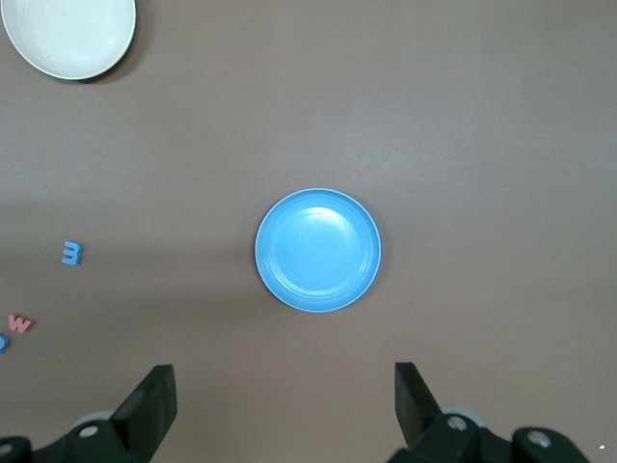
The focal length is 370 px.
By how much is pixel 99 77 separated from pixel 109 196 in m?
0.185

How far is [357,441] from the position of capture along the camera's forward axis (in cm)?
64.1

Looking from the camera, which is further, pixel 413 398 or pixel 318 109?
pixel 318 109

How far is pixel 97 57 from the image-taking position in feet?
1.864

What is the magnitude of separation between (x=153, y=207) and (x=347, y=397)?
0.452 meters

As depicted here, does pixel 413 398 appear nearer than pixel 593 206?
Yes

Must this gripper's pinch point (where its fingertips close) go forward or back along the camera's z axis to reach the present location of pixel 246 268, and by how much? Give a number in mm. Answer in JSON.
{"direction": "forward", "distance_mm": 447}

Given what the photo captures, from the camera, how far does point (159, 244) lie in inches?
23.88

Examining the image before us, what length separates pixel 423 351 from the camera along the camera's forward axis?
0.622 metres

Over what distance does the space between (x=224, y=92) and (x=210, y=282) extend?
304 millimetres

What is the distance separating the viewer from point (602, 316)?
24.15 inches

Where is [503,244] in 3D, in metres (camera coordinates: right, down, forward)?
(0.313, 0.019, 0.602)

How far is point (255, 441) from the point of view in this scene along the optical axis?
2.109 feet

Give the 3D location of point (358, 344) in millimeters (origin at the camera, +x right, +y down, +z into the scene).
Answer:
(79, 187, 622)

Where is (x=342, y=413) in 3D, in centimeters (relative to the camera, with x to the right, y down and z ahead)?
(5.4, 30.9, 63.6)

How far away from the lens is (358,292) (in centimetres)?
59.1

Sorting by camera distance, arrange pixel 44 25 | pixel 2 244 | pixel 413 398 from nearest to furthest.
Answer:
pixel 413 398 < pixel 44 25 < pixel 2 244

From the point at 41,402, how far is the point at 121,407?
701 mm

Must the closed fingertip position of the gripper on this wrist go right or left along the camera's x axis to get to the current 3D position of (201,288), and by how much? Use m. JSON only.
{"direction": "left", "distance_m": 0.169}

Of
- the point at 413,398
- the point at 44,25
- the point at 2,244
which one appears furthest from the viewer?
the point at 2,244

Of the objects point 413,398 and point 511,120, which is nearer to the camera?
point 413,398

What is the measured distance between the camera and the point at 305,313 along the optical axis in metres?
0.618

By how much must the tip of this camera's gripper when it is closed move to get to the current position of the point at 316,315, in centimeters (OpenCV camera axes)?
(2.0, 7.7, 45.4)

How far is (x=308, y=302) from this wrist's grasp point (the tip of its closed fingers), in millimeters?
439

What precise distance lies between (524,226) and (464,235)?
99mm

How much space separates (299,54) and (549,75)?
1.270ft

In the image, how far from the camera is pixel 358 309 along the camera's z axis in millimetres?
615
